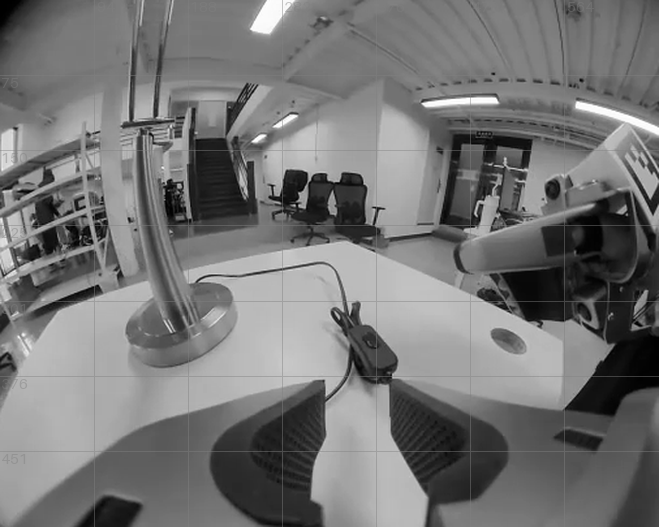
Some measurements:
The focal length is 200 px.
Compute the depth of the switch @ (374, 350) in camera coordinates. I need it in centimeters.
15.4 cm
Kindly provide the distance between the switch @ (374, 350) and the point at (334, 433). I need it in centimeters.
7.7 cm
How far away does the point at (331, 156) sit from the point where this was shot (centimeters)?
374.5 cm
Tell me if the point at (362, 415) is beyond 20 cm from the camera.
no
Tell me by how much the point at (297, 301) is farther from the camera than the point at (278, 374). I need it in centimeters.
12.7 cm
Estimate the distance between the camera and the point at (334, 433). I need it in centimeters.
12.0 cm
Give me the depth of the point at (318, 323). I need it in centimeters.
25.3 cm
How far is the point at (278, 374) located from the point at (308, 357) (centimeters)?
3.7 cm
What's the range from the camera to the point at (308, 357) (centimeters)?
19.8 cm
